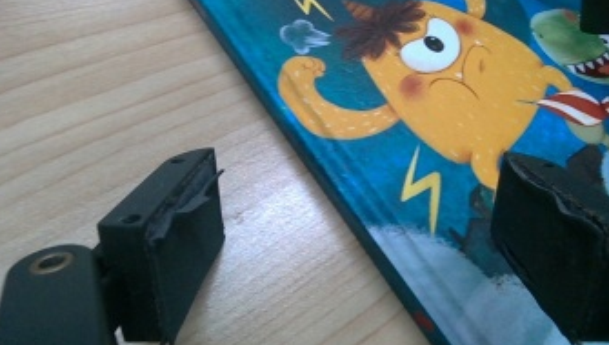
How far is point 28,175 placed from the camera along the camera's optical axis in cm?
10.3

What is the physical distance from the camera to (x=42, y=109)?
11.3 cm

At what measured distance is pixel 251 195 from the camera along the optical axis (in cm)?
11.2

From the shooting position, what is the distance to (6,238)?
9.5 centimetres

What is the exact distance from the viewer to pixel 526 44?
16.2 centimetres

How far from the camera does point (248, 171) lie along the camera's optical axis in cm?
11.6

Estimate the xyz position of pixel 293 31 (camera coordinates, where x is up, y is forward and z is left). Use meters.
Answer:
(0.049, 0.138, 0.003)

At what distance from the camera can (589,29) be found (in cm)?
15.9

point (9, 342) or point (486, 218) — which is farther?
point (486, 218)

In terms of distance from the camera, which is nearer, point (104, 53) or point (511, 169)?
point (511, 169)

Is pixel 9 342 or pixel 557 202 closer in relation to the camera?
pixel 9 342

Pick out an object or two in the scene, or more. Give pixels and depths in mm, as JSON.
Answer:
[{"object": "picture book", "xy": [493, 100], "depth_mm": 140}]

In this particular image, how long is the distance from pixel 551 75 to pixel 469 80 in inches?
1.66

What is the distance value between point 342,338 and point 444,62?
106mm

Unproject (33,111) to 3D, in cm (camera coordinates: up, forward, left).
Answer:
(1.7, 11.2, 7.4)

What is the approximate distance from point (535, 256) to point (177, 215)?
0.241 ft

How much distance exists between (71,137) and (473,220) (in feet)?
0.379

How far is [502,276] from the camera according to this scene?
0.345 ft
